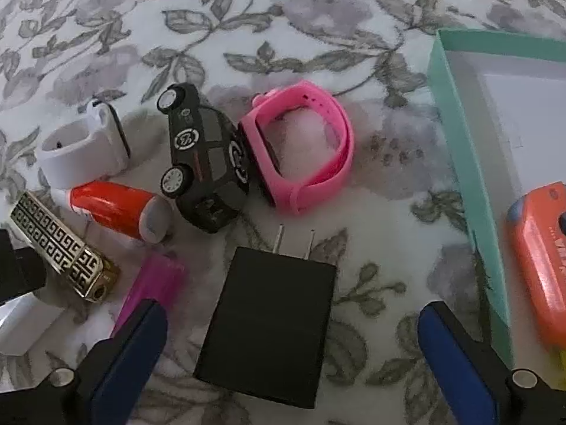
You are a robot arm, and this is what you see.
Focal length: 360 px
If the image is turned a quarter turn clockwise, does the orange-blue-green toy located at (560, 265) end up lower or higher than the black charger? Lower.
If a cloth were dragged sideways across the view toward the left, which would be the final one it met, the orange-blue-green toy or the black charger? The black charger.
